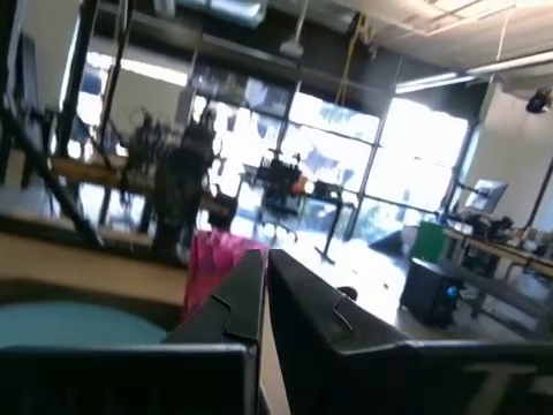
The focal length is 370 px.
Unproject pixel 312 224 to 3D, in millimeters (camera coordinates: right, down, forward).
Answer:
(472, 226, 5142)

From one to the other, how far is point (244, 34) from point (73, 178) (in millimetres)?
3110

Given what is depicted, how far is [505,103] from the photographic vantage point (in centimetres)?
489.2

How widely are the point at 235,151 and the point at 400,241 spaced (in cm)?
255.6

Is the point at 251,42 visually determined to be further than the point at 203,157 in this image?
Yes

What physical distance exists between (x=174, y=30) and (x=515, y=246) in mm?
4083

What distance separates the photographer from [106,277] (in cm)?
62.7

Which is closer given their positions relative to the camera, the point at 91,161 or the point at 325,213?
the point at 91,161

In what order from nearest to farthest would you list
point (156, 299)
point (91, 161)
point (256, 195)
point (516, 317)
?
point (156, 299) → point (91, 161) → point (516, 317) → point (256, 195)

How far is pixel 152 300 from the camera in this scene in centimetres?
56.0

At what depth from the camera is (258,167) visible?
188.57 inches

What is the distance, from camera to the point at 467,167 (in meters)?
5.002

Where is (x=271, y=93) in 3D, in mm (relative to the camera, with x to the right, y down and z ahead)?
(-75, -1364, 4518)

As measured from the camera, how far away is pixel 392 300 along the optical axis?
13.950 feet

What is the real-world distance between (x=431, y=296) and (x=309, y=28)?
3262 mm

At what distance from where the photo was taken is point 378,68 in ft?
15.839

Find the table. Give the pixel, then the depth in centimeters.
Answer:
(136, 272), 68.3 centimeters

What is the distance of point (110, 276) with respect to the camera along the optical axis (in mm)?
637
